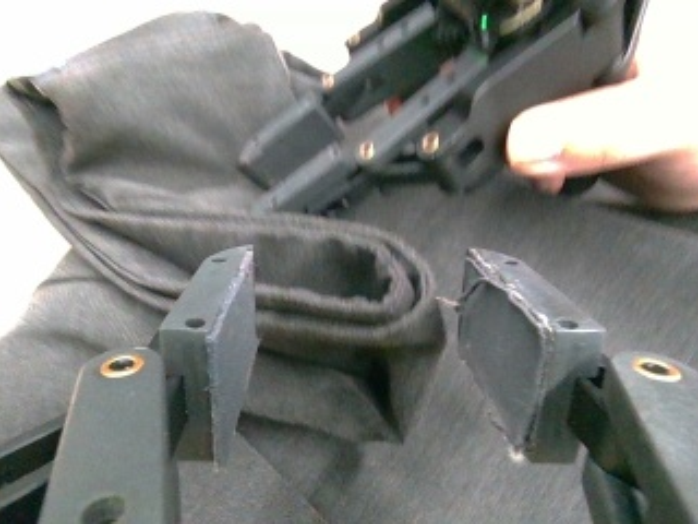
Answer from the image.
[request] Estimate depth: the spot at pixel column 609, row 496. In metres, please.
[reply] About 0.065 m.
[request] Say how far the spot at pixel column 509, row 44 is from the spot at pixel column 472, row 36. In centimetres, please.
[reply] Somewhere around 1.3 cm.
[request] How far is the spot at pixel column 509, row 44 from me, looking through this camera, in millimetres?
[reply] Approximately 137 mm.
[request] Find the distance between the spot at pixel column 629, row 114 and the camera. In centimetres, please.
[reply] That's 14.5 cm.
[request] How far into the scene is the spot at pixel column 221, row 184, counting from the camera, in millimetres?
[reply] Roughly 186 mm.
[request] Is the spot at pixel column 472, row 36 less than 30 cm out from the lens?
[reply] yes
